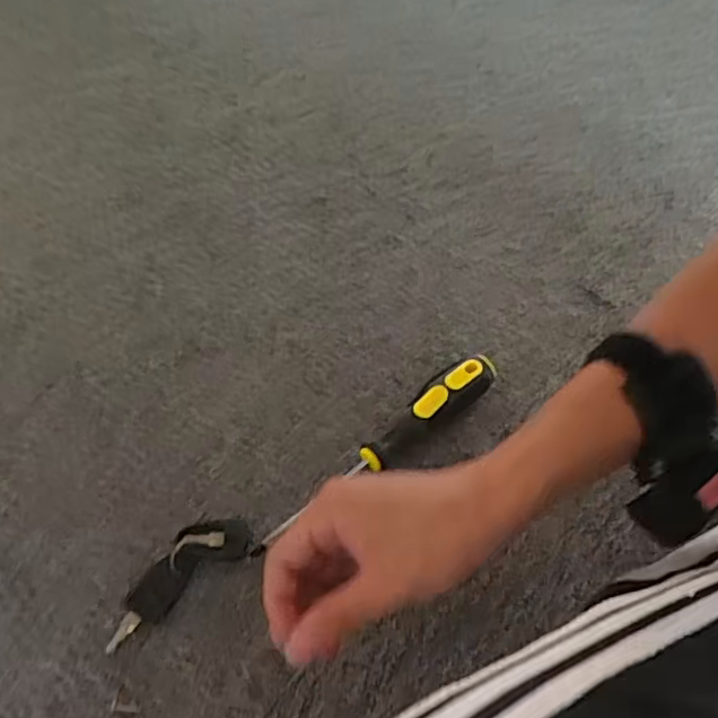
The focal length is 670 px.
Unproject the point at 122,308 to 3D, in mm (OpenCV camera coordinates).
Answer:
(-176, -35, 514)

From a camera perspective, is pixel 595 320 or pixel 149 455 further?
pixel 595 320

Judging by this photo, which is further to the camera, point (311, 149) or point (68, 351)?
point (311, 149)

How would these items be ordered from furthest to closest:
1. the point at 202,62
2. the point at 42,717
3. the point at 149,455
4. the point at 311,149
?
the point at 202,62 → the point at 311,149 → the point at 149,455 → the point at 42,717

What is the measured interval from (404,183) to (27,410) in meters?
0.355

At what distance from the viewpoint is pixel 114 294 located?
52.2 centimetres

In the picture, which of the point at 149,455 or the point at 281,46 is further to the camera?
the point at 281,46

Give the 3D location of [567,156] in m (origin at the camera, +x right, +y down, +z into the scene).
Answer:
(0.191, -0.181, 0.633)

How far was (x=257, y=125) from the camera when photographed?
0.647 metres

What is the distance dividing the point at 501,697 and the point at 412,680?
20.3 cm

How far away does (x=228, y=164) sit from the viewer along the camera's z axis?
0.611 m

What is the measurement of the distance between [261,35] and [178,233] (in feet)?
0.930

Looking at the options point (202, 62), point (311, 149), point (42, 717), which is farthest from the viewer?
point (202, 62)

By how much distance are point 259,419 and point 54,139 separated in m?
0.344

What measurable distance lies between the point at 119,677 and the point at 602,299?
0.432 m

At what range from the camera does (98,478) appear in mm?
430

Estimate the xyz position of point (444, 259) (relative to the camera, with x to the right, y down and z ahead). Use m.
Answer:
(0.069, -0.078, 0.554)

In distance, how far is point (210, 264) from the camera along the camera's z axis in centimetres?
54.6

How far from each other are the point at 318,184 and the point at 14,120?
0.275 metres

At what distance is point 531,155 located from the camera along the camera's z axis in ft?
2.097

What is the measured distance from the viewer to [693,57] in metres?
0.727

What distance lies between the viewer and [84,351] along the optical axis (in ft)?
1.598

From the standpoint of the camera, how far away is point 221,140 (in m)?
0.631
